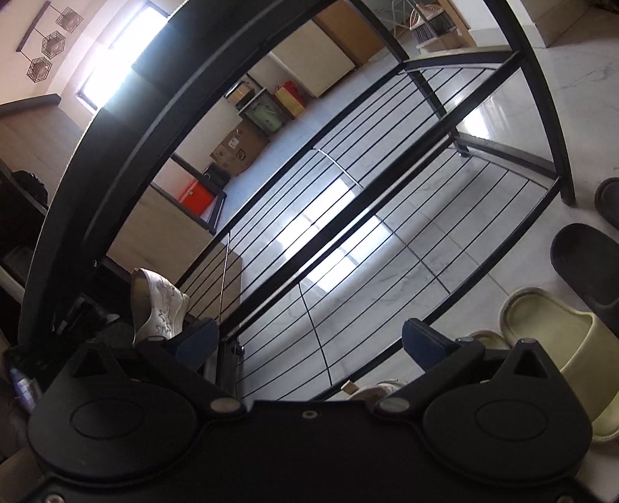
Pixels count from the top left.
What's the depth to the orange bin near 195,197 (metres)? The depth is 2.715 metres.
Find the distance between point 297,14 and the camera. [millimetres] It's 355 millimetres away.
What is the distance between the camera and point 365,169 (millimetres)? The camera is 869 millimetres from point 365,169.
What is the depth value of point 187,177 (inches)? Close to 104.4 inches.
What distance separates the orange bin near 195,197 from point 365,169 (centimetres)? They're about 229.4 centimetres apart.
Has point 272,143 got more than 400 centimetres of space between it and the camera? no
